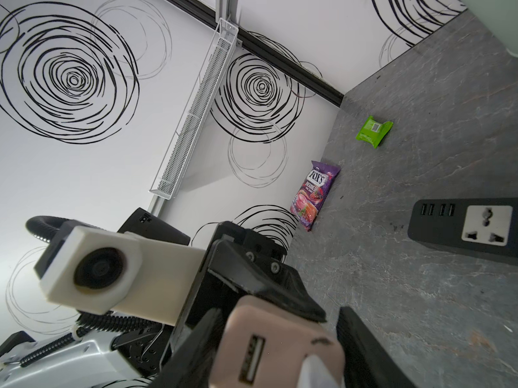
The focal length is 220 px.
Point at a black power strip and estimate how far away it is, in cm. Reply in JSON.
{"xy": [515, 231], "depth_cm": 17.7}
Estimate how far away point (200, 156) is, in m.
0.64
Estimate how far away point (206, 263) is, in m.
0.15
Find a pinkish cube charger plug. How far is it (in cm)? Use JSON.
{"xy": [279, 343], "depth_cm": 6.9}
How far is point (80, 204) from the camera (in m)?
0.56
